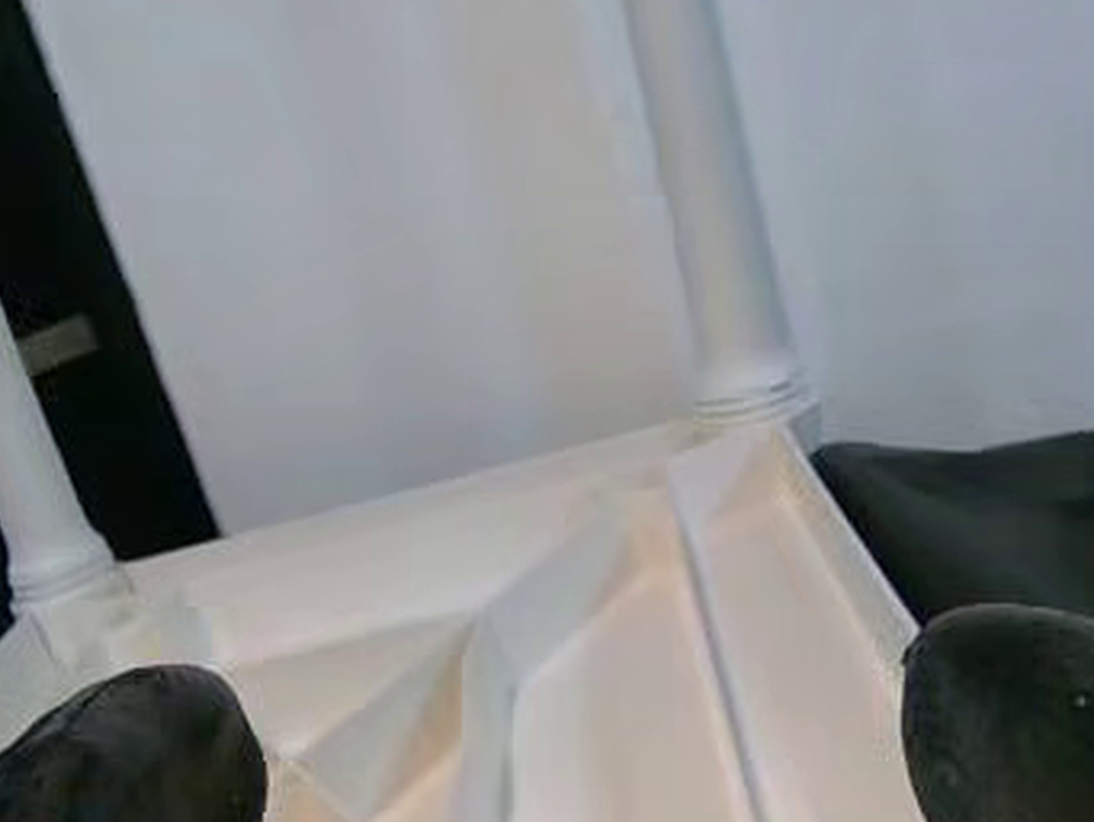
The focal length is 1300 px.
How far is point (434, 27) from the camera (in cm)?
57.8
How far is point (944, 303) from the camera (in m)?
0.535
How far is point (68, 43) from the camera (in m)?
0.646
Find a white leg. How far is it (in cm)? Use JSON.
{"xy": [749, 377], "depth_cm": 55.3}
